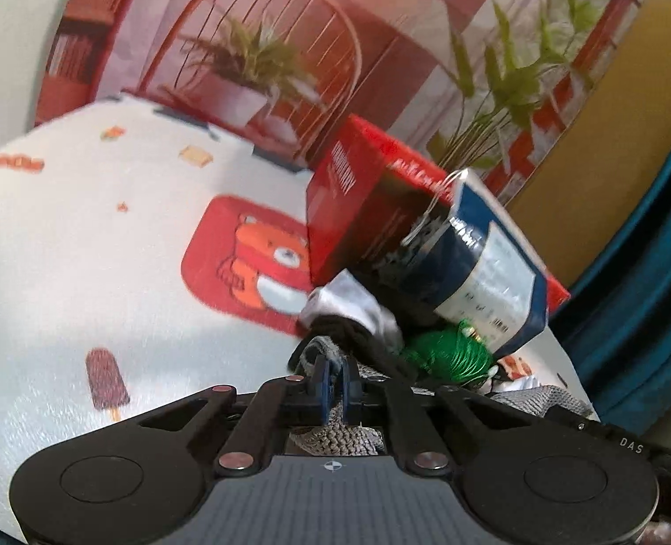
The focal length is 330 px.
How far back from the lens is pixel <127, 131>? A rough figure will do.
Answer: I'd say 33 centimeters.
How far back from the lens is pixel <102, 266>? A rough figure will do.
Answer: I'd say 18 centimeters.
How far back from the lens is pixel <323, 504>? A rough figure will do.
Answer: I'd say 5 centimeters.
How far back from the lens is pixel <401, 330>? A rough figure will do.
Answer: I'd say 26 centimeters.
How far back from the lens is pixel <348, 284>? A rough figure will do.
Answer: I'd say 25 centimeters.
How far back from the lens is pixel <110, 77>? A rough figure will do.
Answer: I'd say 48 centimeters.
